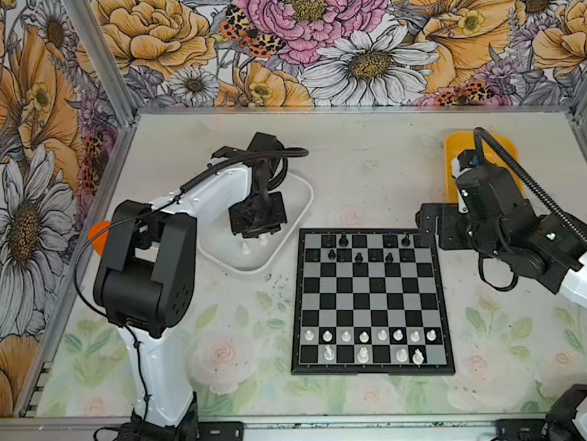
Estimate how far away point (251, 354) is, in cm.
85.3
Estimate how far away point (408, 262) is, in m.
0.950
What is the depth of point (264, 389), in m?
0.813
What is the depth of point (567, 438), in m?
0.655
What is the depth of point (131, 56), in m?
1.160
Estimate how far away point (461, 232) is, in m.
0.679
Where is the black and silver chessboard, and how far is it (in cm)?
(380, 307), 89.3 cm
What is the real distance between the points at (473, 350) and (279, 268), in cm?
39.6
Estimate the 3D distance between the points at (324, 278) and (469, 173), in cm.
42.5
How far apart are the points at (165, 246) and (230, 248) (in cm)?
46.4
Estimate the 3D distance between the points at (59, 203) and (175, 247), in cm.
60.8
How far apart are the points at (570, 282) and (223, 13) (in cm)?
88.0
